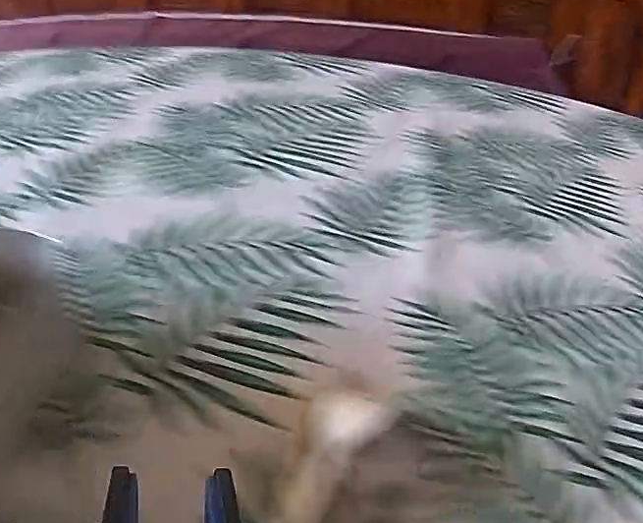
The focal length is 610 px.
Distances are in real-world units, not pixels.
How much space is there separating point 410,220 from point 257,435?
188 millimetres

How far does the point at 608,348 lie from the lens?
0.304 metres

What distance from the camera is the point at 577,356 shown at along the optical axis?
29.7 cm

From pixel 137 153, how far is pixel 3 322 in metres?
0.203

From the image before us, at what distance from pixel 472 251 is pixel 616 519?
18.2 cm

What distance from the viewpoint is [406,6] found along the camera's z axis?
3.797 ft

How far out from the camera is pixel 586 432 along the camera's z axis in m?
0.258

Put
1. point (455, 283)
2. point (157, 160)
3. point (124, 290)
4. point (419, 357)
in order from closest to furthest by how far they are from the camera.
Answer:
point (419, 357)
point (124, 290)
point (455, 283)
point (157, 160)

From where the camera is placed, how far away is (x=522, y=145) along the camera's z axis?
1.603ft

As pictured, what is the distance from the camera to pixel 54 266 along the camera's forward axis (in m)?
0.235

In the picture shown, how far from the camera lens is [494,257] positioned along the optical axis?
14.11 inches

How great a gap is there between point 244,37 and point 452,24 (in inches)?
16.89

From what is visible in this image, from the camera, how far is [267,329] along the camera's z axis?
0.962 ft

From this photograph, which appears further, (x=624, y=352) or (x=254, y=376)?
(x=624, y=352)

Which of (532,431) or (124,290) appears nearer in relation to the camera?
(532,431)

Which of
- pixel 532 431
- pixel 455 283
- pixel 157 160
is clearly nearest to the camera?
pixel 532 431

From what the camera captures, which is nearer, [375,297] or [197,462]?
[197,462]

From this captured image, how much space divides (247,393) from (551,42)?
1.115 meters

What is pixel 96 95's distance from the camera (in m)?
0.524

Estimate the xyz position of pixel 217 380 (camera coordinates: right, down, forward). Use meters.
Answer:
(-0.046, 0.053, 0.264)

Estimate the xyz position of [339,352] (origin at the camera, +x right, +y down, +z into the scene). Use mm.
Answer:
(9, 42, 285)

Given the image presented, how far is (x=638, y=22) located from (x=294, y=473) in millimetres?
754

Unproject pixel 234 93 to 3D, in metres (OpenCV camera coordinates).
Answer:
(-0.073, -0.152, 0.529)
